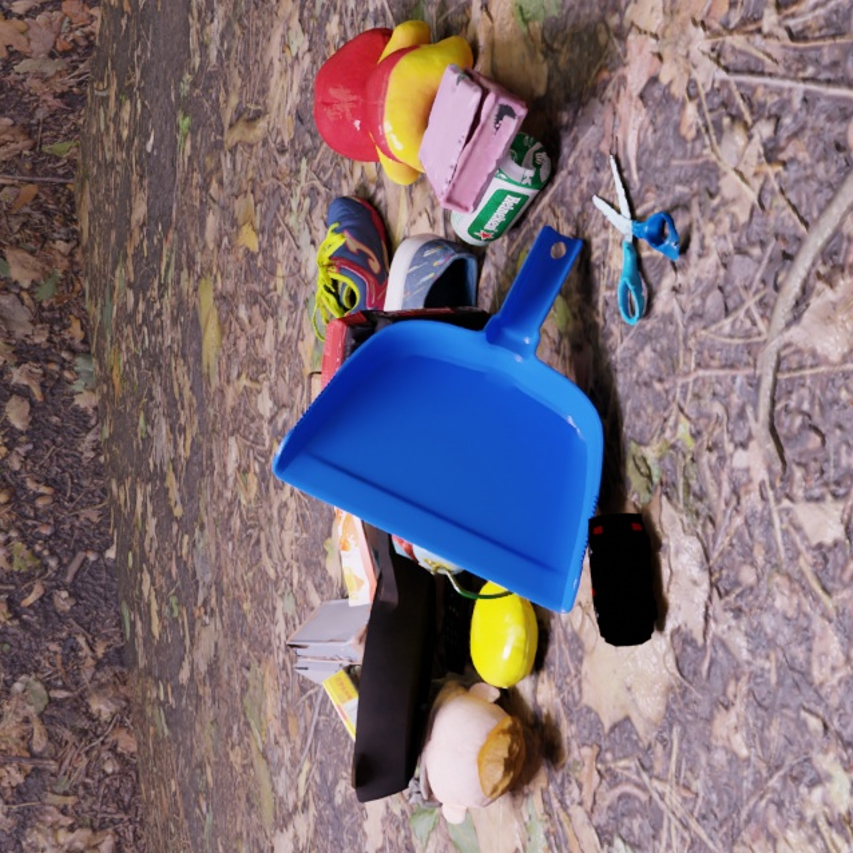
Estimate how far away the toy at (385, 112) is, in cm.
116.1
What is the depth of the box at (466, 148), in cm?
96.1
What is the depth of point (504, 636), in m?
1.004
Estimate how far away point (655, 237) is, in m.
0.838
